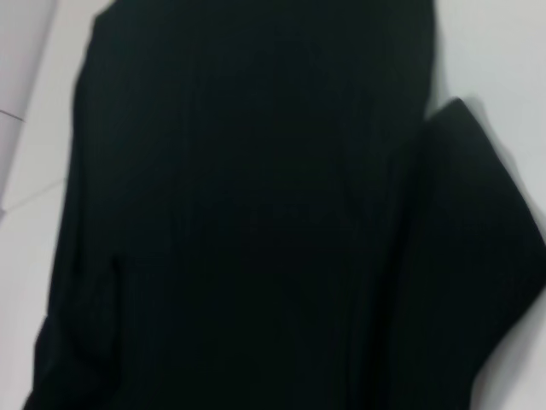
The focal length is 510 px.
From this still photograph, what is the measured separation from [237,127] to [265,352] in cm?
18.9

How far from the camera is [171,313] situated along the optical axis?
1.339ft

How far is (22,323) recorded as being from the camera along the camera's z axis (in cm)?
61.1

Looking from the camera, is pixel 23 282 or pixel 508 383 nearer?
pixel 508 383

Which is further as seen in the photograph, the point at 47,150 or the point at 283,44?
the point at 47,150

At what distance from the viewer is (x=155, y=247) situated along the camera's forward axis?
1.500ft

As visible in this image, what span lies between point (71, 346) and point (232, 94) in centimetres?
28.1

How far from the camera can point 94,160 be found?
0.61 metres

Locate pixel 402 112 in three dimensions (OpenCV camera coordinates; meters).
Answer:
(0.074, -0.057, 0.311)

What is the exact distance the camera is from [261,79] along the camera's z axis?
0.42 m

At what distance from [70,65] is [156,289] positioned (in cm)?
50.3

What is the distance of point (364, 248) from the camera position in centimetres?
29.6

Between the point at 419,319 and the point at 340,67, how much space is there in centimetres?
18.5

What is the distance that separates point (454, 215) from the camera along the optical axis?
0.27 m

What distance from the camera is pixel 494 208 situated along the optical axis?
25.3 cm

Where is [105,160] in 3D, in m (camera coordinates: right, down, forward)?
(-0.197, -0.053, 0.592)

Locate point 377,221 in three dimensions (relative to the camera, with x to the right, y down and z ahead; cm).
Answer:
(5.7, 0.8, 29.6)

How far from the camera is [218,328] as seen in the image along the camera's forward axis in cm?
36.3

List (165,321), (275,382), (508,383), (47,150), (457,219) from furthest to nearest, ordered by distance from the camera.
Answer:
(47,150) > (165,321) > (275,382) > (457,219) > (508,383)

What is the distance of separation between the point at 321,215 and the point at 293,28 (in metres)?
0.17

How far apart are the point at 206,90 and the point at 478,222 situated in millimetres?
303

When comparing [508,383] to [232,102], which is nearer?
[508,383]

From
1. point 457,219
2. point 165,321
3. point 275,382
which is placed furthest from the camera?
point 165,321
